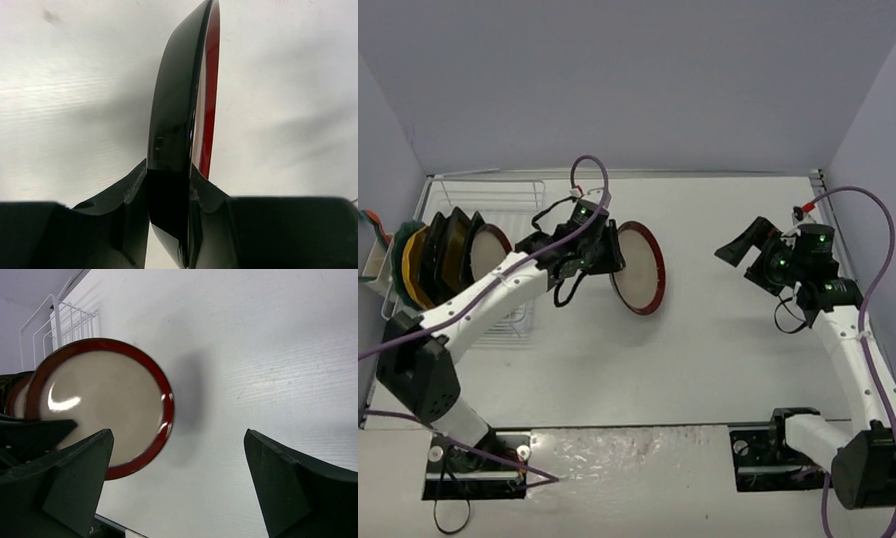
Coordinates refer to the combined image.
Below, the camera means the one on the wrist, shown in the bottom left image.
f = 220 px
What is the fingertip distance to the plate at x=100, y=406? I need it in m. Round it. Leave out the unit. 0.20
